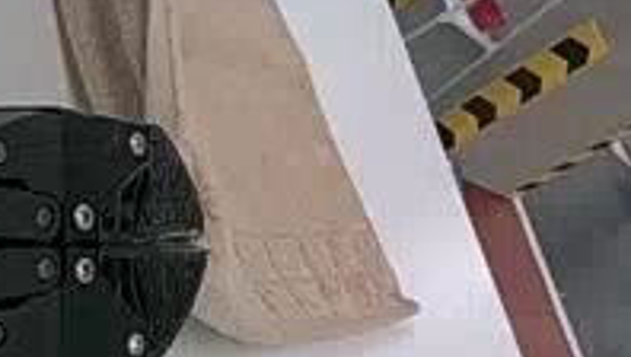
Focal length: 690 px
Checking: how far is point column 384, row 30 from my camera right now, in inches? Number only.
28.6
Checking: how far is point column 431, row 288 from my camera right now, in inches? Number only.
21.0
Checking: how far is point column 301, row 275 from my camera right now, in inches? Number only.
16.2
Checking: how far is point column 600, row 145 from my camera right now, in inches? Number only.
112.1
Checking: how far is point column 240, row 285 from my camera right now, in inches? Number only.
14.6
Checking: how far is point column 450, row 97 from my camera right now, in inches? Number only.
99.2
